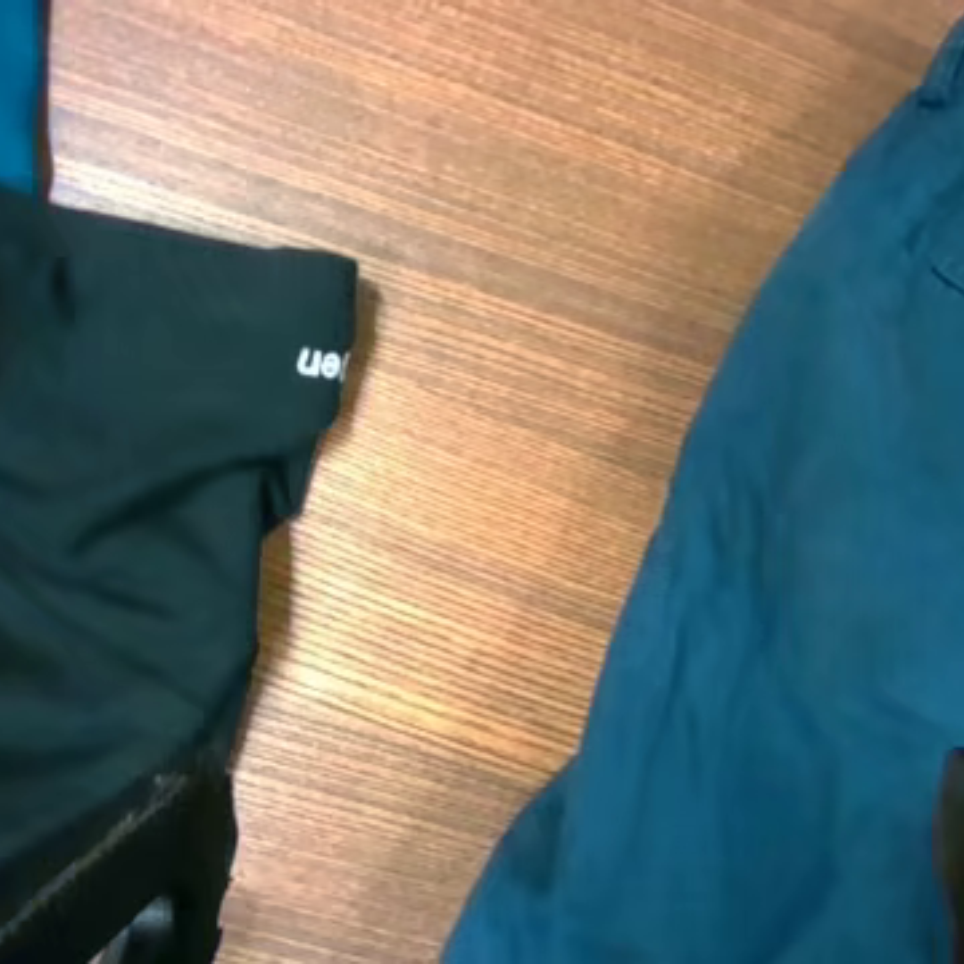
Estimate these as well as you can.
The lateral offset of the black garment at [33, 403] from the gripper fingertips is 6.1 inches left.
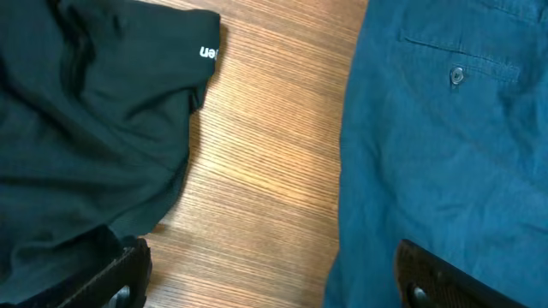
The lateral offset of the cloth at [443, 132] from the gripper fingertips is 6.0 inches right.
